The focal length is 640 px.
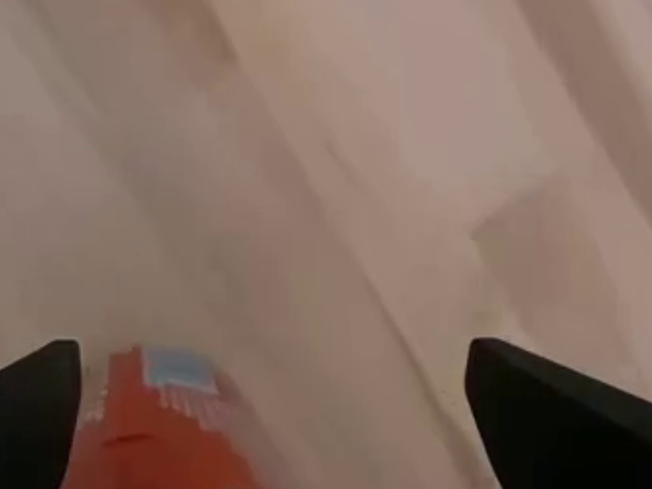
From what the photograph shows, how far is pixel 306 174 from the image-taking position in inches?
9.76

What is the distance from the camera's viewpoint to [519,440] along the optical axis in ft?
0.316

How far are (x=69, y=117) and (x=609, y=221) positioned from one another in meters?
0.225

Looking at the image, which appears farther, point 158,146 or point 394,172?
point 394,172

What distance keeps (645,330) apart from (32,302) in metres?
0.256

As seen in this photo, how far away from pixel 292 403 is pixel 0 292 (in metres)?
0.121

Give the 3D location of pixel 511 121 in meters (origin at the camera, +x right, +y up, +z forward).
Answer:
(0.073, 0.050, 0.273)

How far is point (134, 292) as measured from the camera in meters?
0.190

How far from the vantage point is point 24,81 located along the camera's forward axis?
0.571 ft

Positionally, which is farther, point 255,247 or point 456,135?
point 456,135

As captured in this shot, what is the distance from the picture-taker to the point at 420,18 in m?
0.258

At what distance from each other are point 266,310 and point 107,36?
118mm

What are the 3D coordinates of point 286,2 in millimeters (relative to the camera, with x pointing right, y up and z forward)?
(-16, 91, 241)

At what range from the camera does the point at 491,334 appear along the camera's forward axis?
278 millimetres

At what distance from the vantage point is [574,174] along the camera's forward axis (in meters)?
0.284

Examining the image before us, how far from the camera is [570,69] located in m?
0.280

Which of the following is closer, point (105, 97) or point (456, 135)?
point (105, 97)

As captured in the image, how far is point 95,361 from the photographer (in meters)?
0.188

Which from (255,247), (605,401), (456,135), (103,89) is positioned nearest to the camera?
(605,401)

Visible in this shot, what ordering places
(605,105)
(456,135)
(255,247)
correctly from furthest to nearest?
(605,105), (456,135), (255,247)

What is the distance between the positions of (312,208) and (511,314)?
0.318 feet

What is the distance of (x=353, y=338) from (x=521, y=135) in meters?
0.108

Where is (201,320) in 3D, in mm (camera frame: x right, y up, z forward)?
(-41, -25, 204)
